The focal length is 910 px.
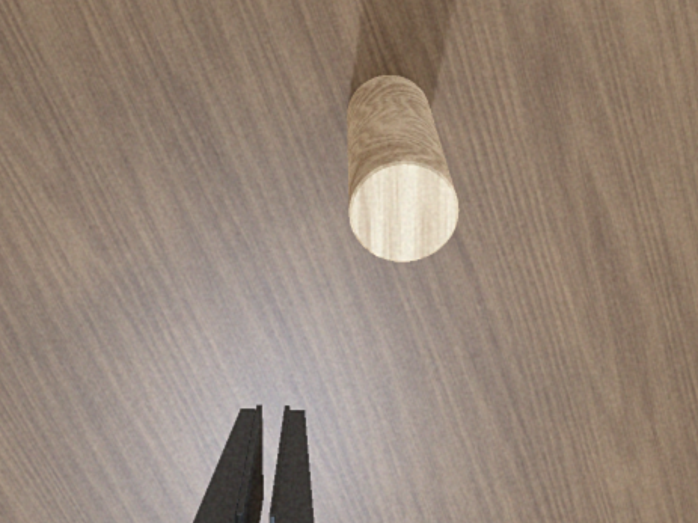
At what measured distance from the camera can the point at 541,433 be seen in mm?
304

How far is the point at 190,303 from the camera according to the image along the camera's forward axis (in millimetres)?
281

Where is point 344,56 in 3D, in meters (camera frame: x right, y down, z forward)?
(-0.001, -0.056, 0.248)

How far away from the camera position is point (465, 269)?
0.28 m

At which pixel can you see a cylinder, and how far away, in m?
(397, 172), 0.188 m

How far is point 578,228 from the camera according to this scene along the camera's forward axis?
27.1cm

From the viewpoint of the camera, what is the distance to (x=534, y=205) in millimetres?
268

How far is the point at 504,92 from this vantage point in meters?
0.25

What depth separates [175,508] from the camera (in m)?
0.32

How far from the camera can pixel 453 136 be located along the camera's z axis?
25.8cm

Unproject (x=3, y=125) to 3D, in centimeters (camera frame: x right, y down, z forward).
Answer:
(-9.7, -3.8, 25.6)
